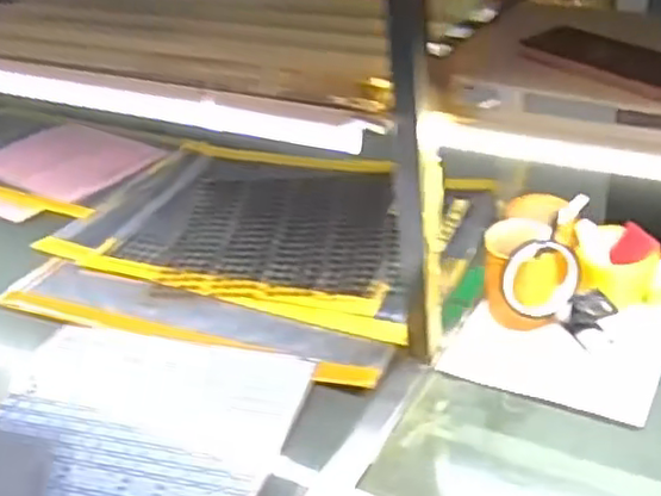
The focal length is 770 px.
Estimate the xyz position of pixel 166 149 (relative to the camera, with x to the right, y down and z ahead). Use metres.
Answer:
(-0.302, -0.181, 1.428)

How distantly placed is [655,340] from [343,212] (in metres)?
0.492

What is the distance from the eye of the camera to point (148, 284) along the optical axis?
1.050 m

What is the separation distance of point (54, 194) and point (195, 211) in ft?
1.004

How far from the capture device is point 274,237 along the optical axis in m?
1.122

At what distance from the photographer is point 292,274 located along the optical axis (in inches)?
40.73

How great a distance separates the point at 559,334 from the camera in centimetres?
87.8

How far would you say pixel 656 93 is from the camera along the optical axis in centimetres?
63.7

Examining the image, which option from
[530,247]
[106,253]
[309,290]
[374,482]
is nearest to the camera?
[374,482]

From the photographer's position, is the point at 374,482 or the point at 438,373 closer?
the point at 374,482

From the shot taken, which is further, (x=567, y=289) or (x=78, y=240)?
(x=78, y=240)

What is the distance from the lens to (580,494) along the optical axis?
2.228ft

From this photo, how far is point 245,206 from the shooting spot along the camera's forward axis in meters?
1.200

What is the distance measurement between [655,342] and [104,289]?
70.4cm

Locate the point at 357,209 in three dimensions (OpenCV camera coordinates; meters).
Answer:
(0.042, -0.059, 1.161)

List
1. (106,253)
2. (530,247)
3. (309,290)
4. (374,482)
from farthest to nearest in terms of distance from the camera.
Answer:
(106,253) → (309,290) → (530,247) → (374,482)

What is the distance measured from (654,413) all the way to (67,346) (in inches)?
26.26

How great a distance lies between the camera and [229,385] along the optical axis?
85.7cm

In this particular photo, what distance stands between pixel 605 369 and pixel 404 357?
0.726 feet

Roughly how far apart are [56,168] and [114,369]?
2.040ft

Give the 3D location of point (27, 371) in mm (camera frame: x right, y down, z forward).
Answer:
(-352, 144, 915)

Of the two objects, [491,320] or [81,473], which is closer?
[81,473]

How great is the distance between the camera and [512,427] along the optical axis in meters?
0.777
